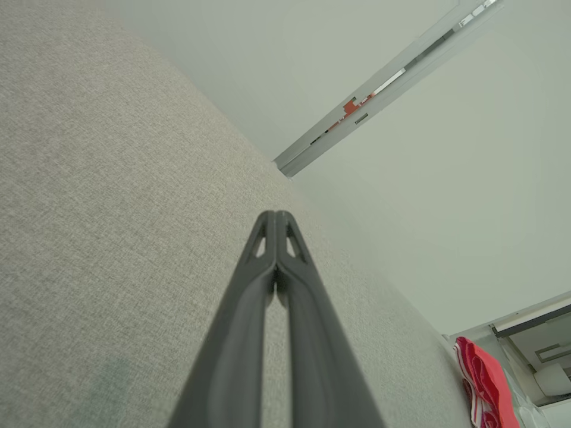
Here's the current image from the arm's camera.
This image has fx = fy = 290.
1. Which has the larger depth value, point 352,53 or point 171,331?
point 352,53
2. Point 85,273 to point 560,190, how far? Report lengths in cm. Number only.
105.5
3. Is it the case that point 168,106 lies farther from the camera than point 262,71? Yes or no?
No.
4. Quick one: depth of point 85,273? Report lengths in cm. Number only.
15.8
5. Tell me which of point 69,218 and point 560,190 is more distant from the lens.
point 560,190
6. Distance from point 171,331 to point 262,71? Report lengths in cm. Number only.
63.0
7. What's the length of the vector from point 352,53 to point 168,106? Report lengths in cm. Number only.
48.7
